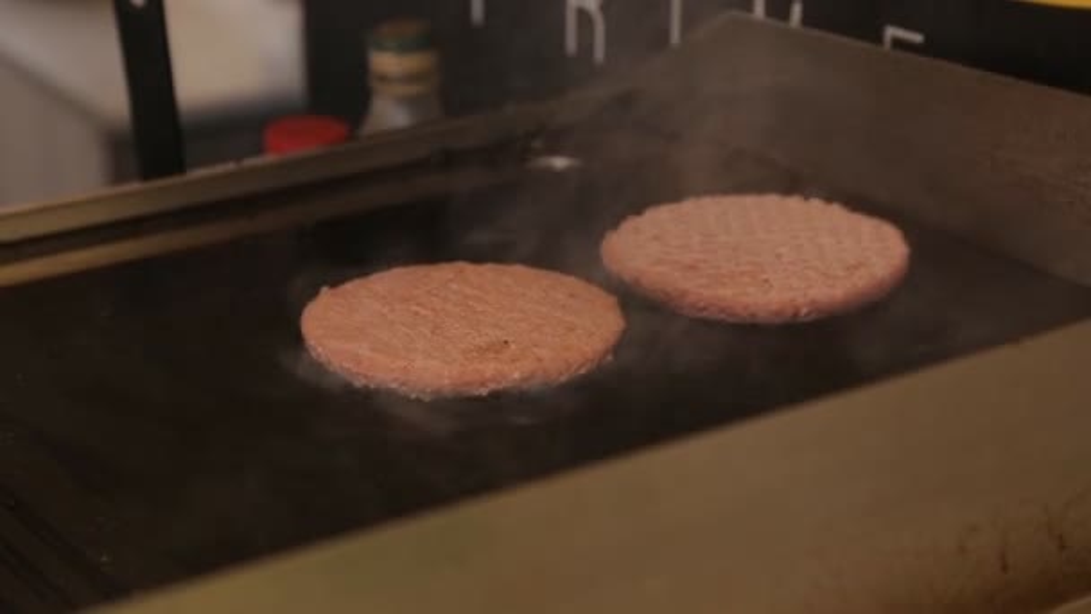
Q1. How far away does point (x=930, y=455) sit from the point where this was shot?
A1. ~0.683 m

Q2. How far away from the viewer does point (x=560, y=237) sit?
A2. ~0.939 m

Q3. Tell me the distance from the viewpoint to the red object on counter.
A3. ~1.084 m

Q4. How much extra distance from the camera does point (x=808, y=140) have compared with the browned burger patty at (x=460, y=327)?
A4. ~0.138 m

